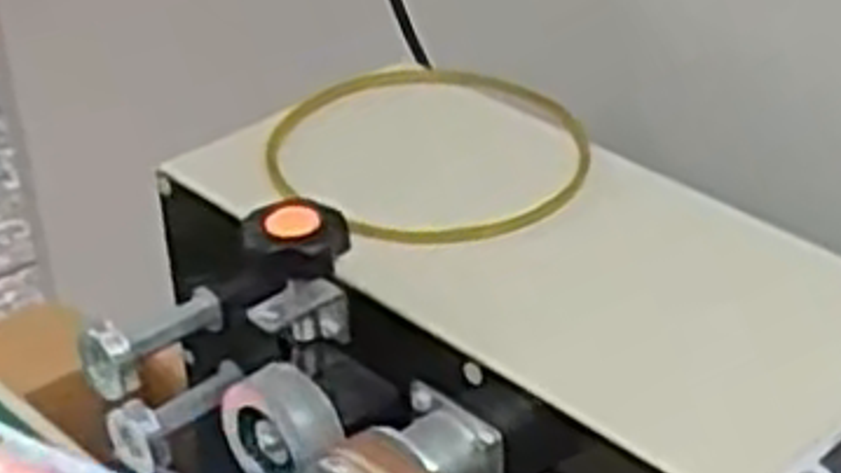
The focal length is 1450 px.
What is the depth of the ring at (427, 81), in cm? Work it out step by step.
Endpoints: (263, 155), (593, 155)
Real span ≈ 13.8 cm
Apparent span = 593 - 263 = 330 px
Depth = focal length * real span / apparent span = 1450 * 13.8 / 330 = 60.6 cm
